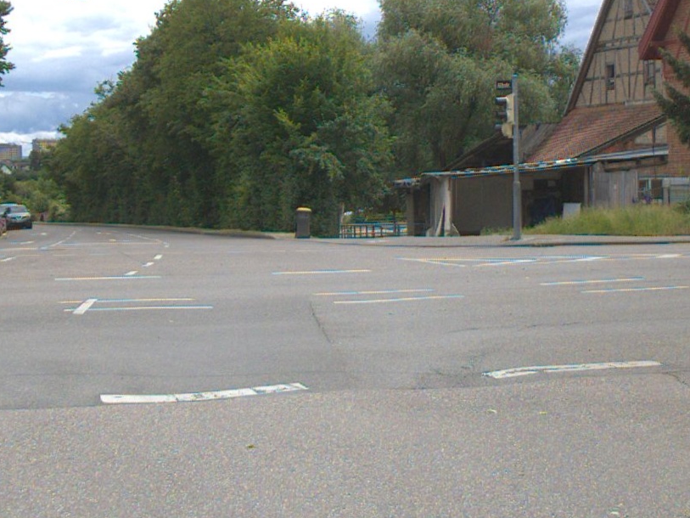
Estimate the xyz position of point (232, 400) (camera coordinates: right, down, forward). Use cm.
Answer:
(-76, 92, 945)

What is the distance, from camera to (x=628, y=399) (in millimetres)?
9069

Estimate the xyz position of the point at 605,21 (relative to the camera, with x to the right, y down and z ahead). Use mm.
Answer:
(11496, -9991, 59890)

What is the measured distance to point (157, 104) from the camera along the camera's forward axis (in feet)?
231

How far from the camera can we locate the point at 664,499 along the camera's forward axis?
6.45 meters

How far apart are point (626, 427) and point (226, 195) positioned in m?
63.1

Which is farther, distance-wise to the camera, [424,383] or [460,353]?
[460,353]

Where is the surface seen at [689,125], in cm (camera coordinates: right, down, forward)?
(865, -318, 3410)

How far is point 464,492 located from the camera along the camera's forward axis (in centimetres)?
656

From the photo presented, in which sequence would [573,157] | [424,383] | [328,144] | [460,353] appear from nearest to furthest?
[424,383]
[460,353]
[328,144]
[573,157]

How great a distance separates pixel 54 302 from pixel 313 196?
32.9 meters

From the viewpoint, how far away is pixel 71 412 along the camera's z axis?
887cm

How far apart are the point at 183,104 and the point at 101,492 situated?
66.1 meters

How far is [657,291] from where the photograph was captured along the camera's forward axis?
16.2 m

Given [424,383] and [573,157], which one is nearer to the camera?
[424,383]

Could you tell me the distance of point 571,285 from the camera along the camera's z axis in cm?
1705

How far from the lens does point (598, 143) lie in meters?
52.8

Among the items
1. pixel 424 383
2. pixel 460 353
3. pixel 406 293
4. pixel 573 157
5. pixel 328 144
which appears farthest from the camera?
pixel 573 157

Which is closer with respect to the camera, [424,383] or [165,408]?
[165,408]

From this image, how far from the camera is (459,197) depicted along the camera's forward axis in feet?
171

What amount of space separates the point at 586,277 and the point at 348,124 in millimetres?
29846

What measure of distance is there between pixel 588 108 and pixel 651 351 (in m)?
51.3

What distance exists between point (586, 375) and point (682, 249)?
14.5m
